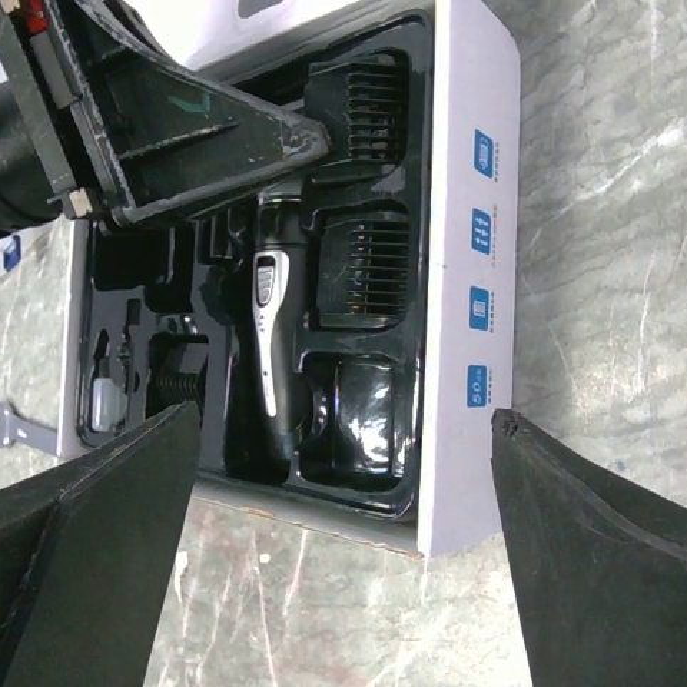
**Moving forward 19cm along where it's aimed, does the hand stay short of the white box at <477, 65>?
a. Yes
b. No**
b. No

**Are the gripper and the white box at <477, 65> aligned to within 2cm?
a. No
b. Yes**
a. No

